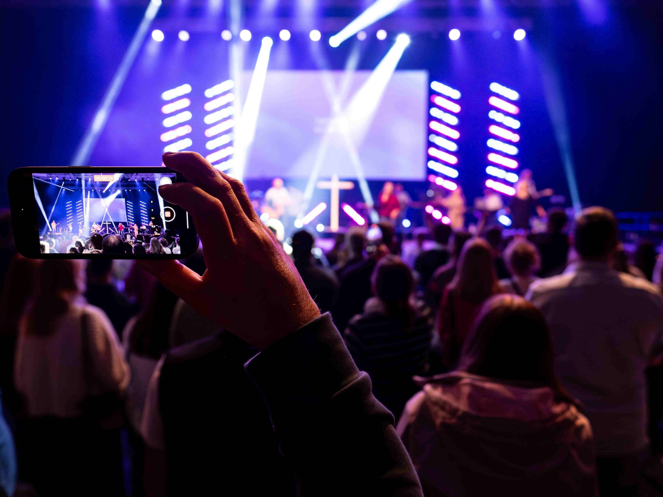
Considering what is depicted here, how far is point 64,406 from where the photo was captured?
2.04 m

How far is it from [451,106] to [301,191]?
4005mm

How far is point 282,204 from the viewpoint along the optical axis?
9884 mm

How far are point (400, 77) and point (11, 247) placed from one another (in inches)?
373

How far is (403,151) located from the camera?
10980 mm

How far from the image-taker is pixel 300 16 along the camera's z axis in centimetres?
1046

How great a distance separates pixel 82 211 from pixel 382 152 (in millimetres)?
10514

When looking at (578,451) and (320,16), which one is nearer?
(578,451)

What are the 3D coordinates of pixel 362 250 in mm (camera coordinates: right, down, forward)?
(220, 14, 3477)

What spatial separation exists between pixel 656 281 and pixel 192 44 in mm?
10470

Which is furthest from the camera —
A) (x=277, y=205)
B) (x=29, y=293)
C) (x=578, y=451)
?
(x=277, y=205)

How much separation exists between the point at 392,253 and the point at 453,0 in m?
8.44

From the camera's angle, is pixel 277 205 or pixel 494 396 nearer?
pixel 494 396

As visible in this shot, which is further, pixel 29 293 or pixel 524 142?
pixel 524 142

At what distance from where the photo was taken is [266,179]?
11087mm

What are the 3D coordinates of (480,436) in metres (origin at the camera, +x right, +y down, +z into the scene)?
(0.37, 0.46, 1.19)

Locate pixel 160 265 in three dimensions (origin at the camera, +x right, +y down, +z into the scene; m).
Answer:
(-0.23, 0.02, 0.64)

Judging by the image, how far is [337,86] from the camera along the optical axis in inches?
427

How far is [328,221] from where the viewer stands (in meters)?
10.9

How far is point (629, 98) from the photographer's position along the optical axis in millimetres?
11039

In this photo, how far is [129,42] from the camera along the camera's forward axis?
10563 mm

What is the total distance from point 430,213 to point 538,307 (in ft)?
26.4

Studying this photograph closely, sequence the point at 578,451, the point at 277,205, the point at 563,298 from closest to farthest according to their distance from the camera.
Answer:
the point at 578,451 < the point at 563,298 < the point at 277,205
